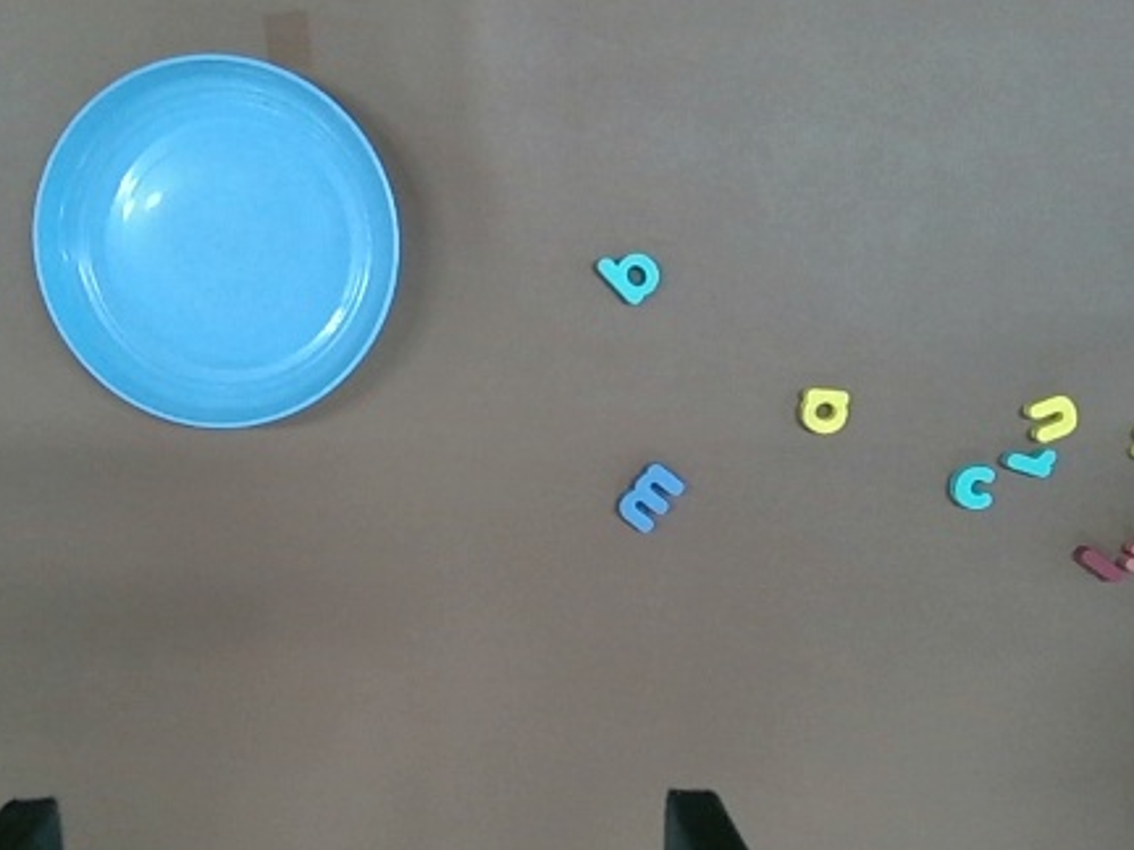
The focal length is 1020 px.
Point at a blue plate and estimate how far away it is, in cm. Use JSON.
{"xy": [219, 245], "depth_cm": 56.5}
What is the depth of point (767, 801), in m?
0.617
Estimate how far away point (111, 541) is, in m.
0.599
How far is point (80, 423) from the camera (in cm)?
58.8
